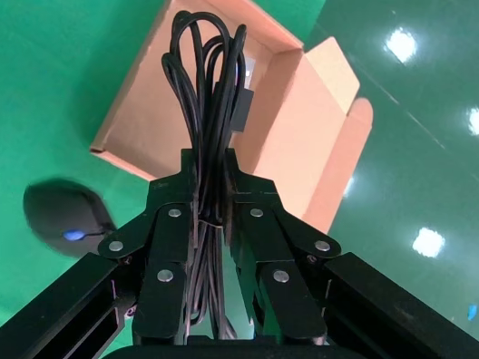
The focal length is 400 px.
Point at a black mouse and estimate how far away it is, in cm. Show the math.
Location: (66, 212)
Edge pixels: (43, 240), (87, 188)
Apparent span = √((87 − 43)² + (240 − 188)²) = 68 px
True span ≈ 7.1 cm
Distance from the camera = focal length × true span ÷ apparent span = 400 × 7.1 ÷ 68 = 41.8 cm
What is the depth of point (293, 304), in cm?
8.1
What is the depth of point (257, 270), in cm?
9.3
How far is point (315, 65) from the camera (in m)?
0.54
